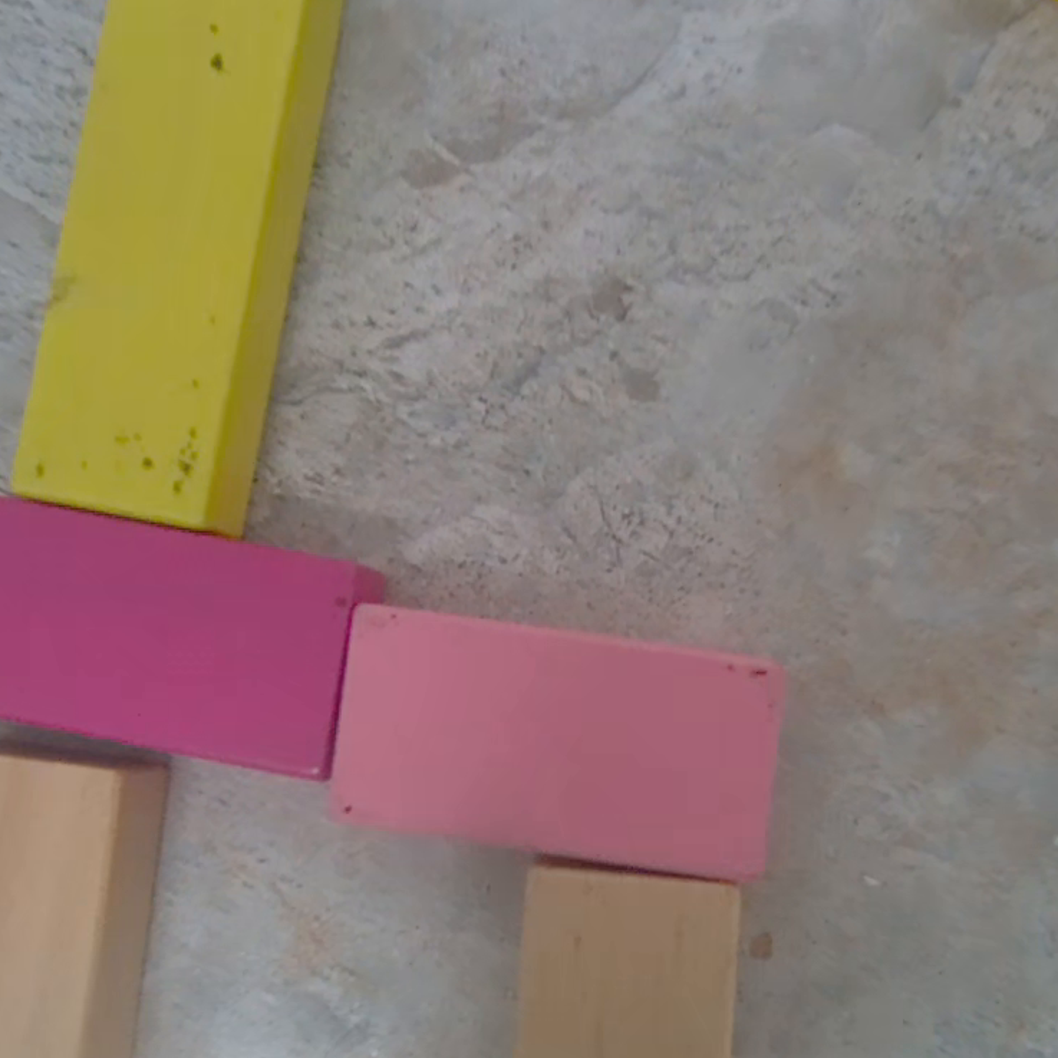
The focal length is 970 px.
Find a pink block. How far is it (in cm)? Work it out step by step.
Position in the image: (554, 741)
Edge pixels: (339, 714), (776, 774)
Size in the image = sqrt((776 - 339)^2 + (774 - 714)^2) = 441 px
Actual size ≈ 6.1 cm
Distance = focal length * actual size / size in the image = 970 * 6.1 / 441 = 13.4 cm
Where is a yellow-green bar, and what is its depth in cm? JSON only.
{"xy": [188, 188], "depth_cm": 14.1}
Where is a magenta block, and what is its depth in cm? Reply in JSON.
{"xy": [131, 633], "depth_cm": 13.8}
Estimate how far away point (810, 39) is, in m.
0.15
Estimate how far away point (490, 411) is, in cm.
15.2
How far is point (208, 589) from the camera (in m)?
0.14
